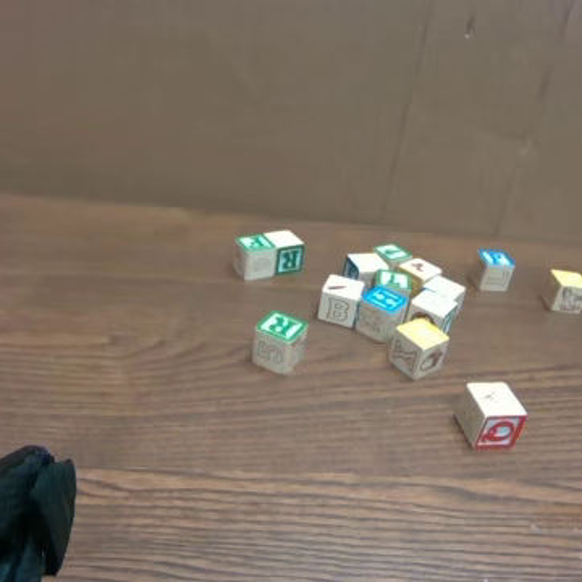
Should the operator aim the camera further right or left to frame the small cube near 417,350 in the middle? Right
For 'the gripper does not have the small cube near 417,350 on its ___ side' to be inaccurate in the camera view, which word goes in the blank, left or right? Right
